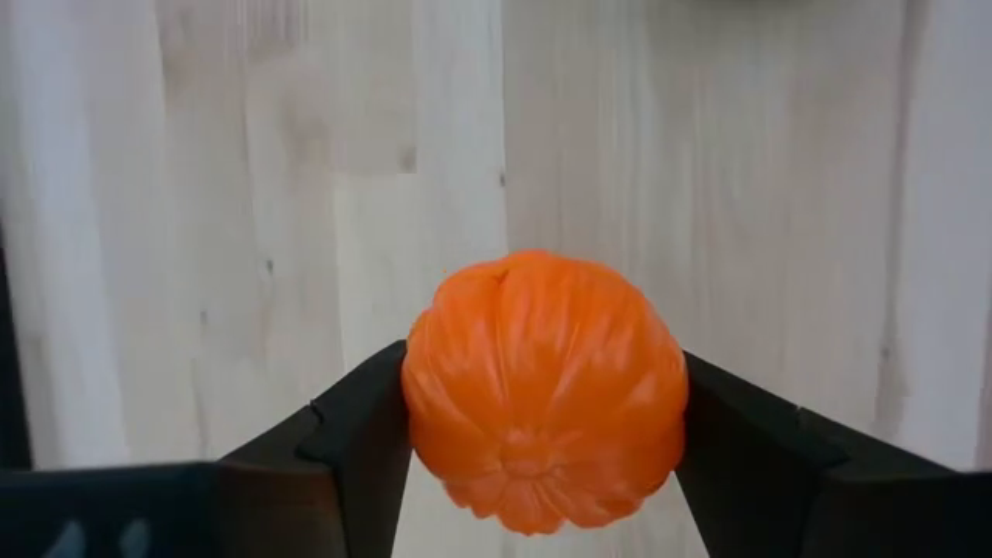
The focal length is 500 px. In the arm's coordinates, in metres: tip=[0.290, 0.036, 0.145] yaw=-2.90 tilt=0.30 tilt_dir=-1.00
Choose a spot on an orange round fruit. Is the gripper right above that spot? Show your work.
Orange round fruit: at (541, 392)
Going straight down, the gripper lands at: (546, 371)
Offset right in the picture ≈ -0.001 m
Offset up in the picture ≈ 0.005 m, after correcting for the viewing angle (in raw pixels, the point is below the landing spot)
Picture right, in the arm's axes = (cos(yaw), sin(yaw)) = (cos(-2.90), sin(-2.90)) = (-0.971, -0.239)
Picture up, in the arm's axes = (-sin(yaw), cos(yaw)) = (0.239, -0.971)
Move = offset right × picture right + offset up × picture up = -0.001 × (-0.971, -0.239) + 0.005 × (0.239, -0.971) = (0.002, -0.005) m
Target = tip + move = (0.290, 0.036) + (0.002, -0.005) = (0.292, 0.031) m
Length of the move = √(0.002² + (-0.005)²) = 0.005 m
Lined up (within 0.02 m)? 0.005 < 0.02, so yes
